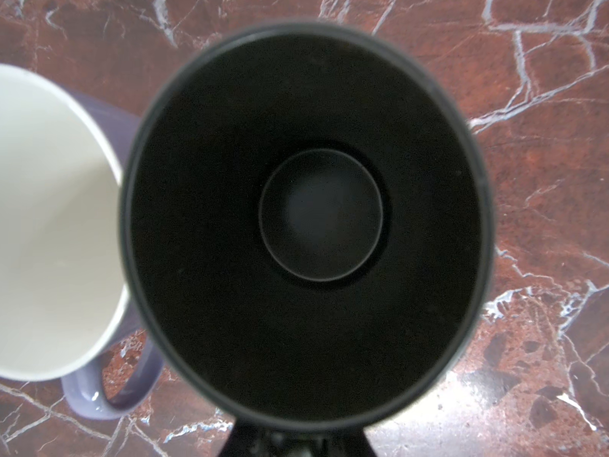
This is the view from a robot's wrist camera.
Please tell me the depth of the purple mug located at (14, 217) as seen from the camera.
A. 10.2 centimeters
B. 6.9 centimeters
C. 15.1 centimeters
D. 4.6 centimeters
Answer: A
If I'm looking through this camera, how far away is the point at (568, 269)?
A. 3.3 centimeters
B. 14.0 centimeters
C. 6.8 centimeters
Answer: B
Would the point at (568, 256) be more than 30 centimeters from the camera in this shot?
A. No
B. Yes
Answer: A
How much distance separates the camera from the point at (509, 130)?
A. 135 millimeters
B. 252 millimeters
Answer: A
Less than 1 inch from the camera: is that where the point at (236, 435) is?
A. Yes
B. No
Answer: B
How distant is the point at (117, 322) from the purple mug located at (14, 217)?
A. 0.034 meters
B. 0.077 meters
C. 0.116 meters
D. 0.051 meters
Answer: B
